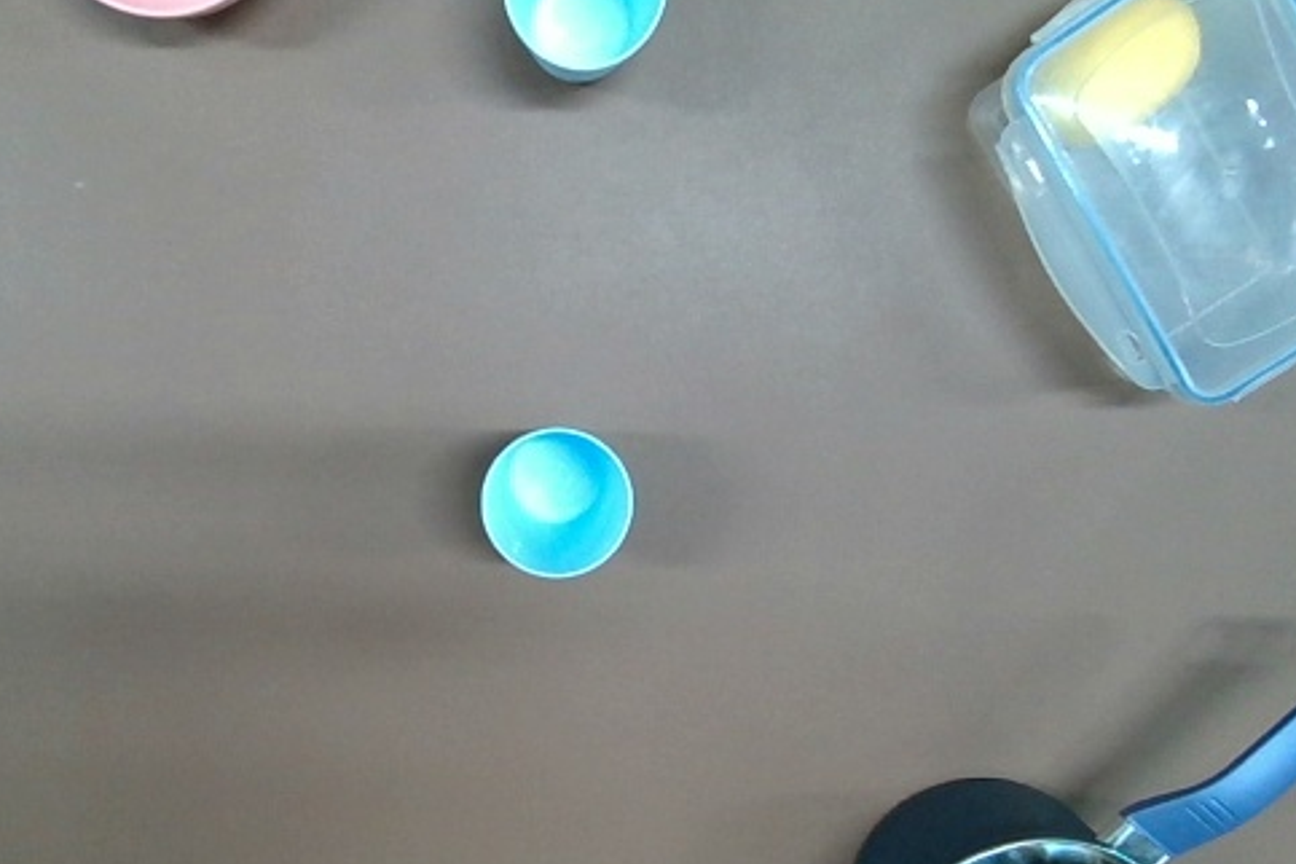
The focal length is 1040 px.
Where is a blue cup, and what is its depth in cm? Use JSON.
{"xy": [559, 495], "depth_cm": 60.2}
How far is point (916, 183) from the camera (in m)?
0.56
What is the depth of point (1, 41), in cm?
56.1
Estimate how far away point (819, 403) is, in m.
0.59
